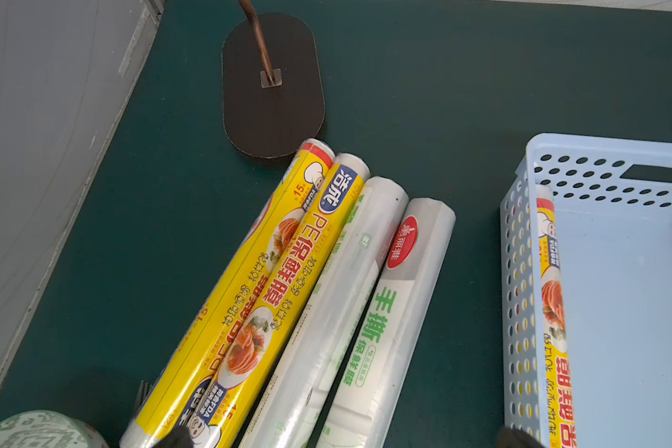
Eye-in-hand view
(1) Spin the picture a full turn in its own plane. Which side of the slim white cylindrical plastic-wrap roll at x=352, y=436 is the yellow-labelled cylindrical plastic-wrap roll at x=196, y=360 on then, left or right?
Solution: left
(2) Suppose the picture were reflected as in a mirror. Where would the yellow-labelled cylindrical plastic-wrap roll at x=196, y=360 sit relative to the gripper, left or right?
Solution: right
